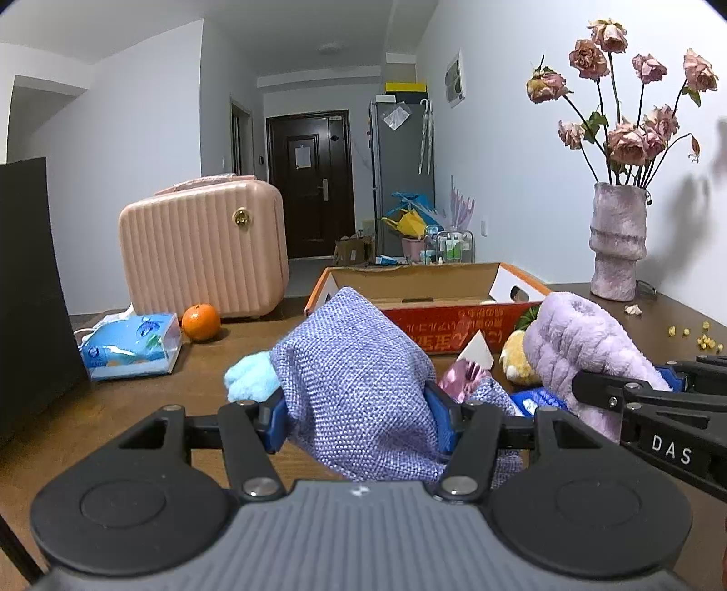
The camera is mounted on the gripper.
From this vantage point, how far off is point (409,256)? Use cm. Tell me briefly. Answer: Maybe 288.8 cm.
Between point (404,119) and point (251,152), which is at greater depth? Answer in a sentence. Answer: Point (251,152) sits farther back.
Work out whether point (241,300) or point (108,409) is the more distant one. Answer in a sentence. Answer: The farther one is point (241,300).
